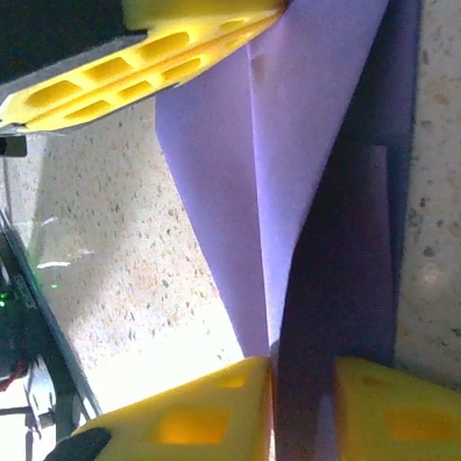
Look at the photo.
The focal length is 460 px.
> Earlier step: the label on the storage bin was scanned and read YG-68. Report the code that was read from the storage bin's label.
The storage bin's label read YG-68.
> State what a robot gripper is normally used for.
Grasping and holding objects
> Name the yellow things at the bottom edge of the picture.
Gripper fingers
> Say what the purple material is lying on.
The purple material is on a pale, speckled surface.
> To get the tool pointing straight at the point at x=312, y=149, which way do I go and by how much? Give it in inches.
Translate 0.1 inches right and 1.7 inches up.
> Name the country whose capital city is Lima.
Peru
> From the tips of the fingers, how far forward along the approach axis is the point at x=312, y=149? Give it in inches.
The point at x=312, y=149 is 0.8 inches ahead.
